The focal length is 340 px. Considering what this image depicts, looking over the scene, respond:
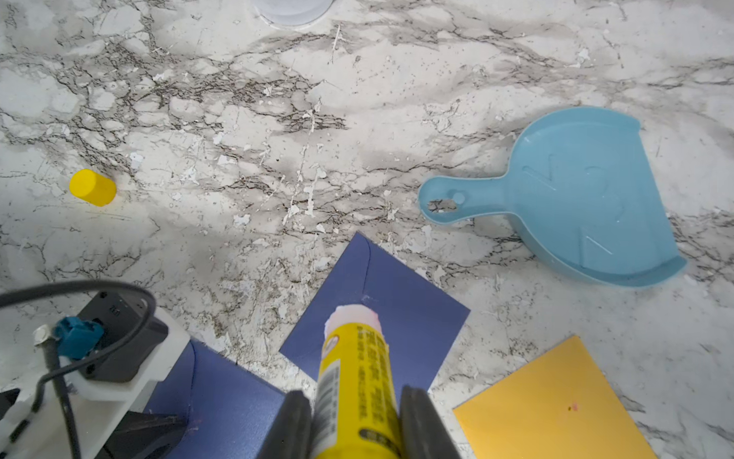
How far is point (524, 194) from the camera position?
11.84 inches

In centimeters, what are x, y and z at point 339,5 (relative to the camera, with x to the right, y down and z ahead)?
(-3.0, -22.9, 36.5)

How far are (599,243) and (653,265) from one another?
0.041 m

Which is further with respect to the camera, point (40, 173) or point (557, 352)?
point (40, 173)

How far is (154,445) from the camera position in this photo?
20.8 centimetres

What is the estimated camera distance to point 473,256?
0.958 feet

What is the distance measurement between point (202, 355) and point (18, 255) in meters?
0.205

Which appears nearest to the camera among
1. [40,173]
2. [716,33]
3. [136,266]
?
[136,266]

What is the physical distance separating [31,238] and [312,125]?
11.16 inches

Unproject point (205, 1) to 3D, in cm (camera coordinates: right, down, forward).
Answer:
(-18.6, -24.4, 37.1)

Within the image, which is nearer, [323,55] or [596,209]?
[596,209]

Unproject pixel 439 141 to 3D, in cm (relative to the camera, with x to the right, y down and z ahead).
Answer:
(6.7, -7.7, 31.9)

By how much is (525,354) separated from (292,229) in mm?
210

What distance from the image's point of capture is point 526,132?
299 mm

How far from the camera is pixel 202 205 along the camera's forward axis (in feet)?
1.007

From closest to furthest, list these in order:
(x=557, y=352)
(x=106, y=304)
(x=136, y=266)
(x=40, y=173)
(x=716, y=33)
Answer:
(x=106, y=304) → (x=557, y=352) → (x=136, y=266) → (x=40, y=173) → (x=716, y=33)

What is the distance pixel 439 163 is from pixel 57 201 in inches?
14.48

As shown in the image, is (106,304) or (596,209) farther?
(596,209)

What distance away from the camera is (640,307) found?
0.279m

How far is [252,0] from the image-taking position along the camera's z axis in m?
0.339

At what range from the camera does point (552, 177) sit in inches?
12.03

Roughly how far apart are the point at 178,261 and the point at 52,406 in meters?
0.164

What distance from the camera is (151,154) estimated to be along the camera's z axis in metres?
0.322
